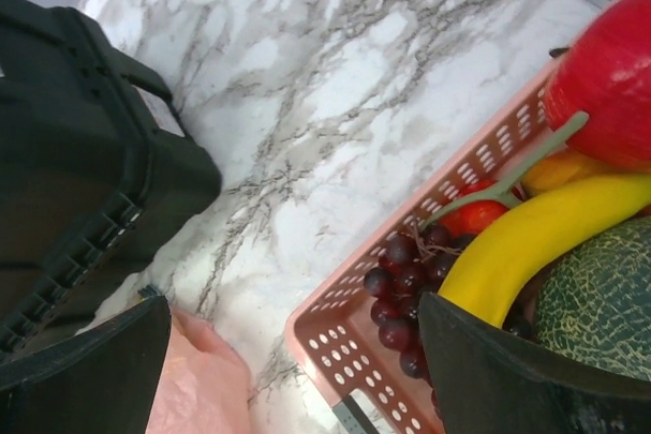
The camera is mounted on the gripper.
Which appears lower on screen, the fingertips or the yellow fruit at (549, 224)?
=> the fingertips
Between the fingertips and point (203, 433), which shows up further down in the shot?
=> point (203, 433)
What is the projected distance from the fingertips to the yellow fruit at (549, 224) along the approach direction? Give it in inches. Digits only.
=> 2.3
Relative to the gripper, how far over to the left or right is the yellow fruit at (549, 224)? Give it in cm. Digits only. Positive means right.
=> +12.3
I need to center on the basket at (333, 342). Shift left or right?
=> right
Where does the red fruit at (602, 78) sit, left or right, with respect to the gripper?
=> right
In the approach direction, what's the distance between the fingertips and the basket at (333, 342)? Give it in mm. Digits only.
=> 67
